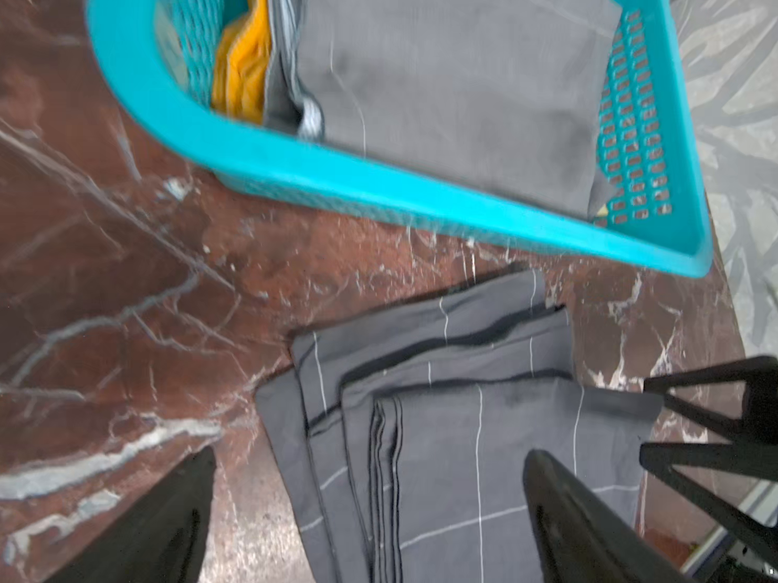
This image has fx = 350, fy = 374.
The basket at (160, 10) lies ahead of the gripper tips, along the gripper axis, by 5.8 centimetres.
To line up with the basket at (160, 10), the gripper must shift left.
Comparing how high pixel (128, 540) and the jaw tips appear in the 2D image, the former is lower.
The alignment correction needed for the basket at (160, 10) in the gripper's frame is 5.9 centimetres left and 10.4 centimetres up.
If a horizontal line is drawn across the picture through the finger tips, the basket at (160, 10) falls above it.
